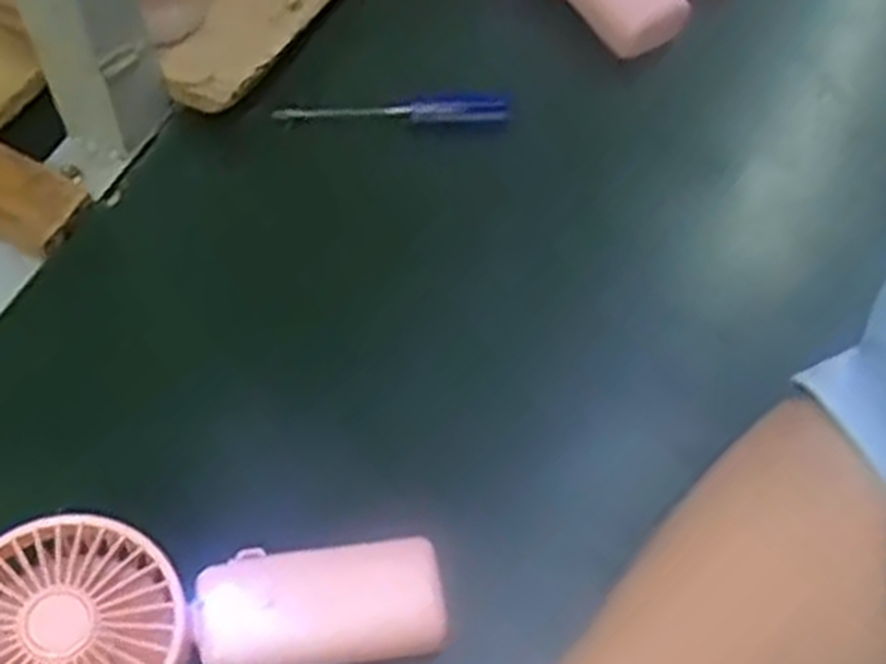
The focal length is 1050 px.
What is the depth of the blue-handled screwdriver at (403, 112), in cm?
54.2
